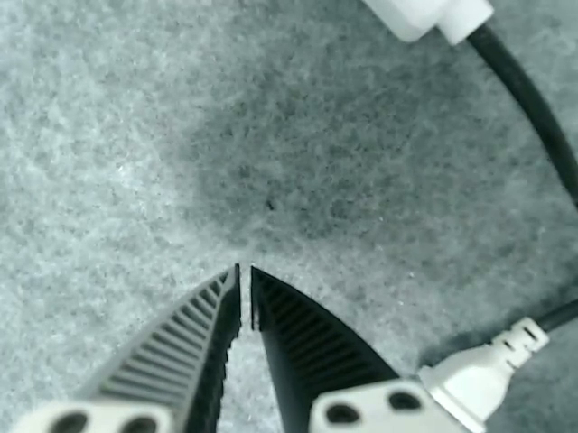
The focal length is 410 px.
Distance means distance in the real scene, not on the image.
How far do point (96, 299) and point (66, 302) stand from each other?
0.040ft

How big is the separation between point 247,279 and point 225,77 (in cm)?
6.5

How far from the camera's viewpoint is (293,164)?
12.7 cm

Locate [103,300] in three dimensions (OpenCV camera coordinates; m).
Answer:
(-0.066, 0.030, 0.148)

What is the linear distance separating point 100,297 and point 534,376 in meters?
0.15

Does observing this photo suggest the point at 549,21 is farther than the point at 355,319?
No

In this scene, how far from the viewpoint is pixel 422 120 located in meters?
0.12

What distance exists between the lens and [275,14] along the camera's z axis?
117mm

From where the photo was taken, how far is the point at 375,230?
12.9 cm

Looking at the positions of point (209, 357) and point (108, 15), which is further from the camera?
point (108, 15)

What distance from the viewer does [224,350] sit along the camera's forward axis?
0.10m

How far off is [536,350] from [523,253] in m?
0.03

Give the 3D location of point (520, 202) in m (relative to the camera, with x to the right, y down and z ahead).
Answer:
(0.069, -0.004, 0.121)

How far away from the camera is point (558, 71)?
0.11m

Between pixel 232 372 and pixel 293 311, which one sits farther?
pixel 232 372

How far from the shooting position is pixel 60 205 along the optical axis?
14.0 centimetres

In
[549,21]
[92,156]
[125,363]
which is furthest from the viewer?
[92,156]

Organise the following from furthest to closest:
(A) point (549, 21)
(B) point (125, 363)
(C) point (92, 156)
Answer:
(C) point (92, 156)
(A) point (549, 21)
(B) point (125, 363)

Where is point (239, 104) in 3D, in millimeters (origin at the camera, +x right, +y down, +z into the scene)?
(-15, -34, 124)

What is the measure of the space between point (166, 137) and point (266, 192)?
0.04m

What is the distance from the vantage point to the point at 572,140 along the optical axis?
0.379 ft

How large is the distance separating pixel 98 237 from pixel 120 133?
1.46 inches

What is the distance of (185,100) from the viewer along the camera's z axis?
126mm
